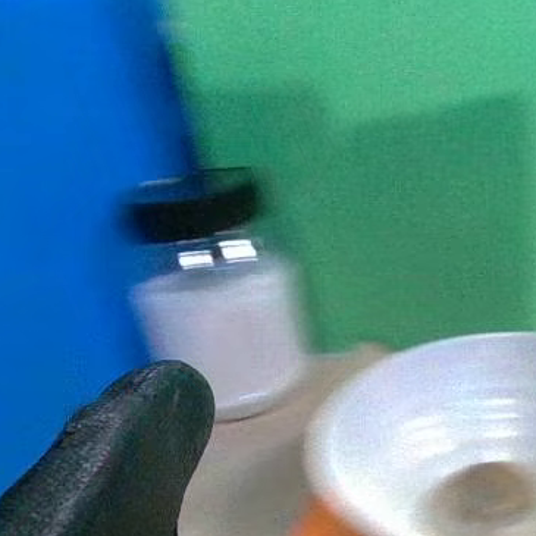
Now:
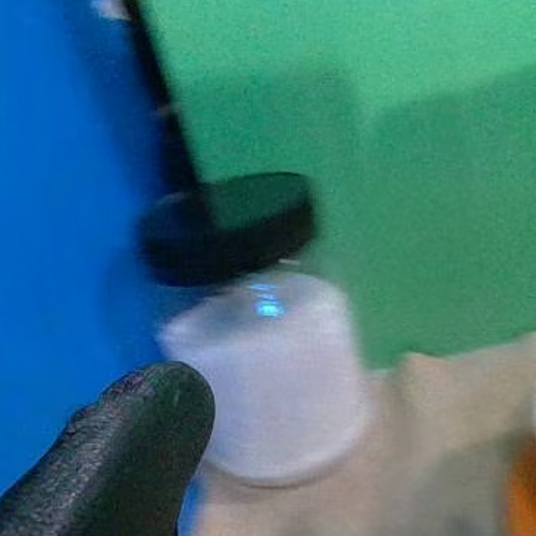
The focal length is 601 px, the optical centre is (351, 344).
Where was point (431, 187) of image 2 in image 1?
[388, 194]
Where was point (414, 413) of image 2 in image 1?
[340, 382]
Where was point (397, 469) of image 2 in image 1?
[298, 418]
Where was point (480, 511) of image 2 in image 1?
hidden
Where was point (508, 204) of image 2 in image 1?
[458, 218]
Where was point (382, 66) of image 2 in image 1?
[349, 89]
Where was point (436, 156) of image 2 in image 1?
[394, 168]
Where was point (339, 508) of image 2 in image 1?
[240, 435]
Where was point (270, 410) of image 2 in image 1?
[203, 346]
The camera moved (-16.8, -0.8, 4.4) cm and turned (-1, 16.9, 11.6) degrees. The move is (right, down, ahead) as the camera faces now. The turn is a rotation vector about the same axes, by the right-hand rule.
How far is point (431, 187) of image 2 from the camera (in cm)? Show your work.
Same point in image 1: (388, 194)
Lens distortion: small
With the camera's turn undone = (388, 194) rotated by (1, -16.9, -11.6) degrees = (175, 191)
Disparity in x = 175 - 431 = -256 px
Pixels from centre = 175 - 351 = -176 px
Depth = (focal length * move right - pixels from centre * move ahead) / disparity = (601 * (-16.8) - (-176) * 4.4) / (-256) = (-10096.8 - (-774.4)) / (-256) = -9322.4 / (-256) = 36.4 cm
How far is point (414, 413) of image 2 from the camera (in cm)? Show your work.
Same point in image 1: (340, 382)
Lens distortion: small
With the camera's turn undone = (340, 382) rotated by (1, -16.9, -11.6) degrees = (165, 393)
Disparity in x = 165 - 414 = -249 px
Pixels from centre = 165 - 351 = -186 px
Depth = (focal length * move right - pixels from centre * move ahead) / disparity = (601 * (-16.8) - (-186) * 4.4) / (-249) = (-10096.8 - (-818.4)) / (-249) = -9278.4 / (-249) = 37.3 cm
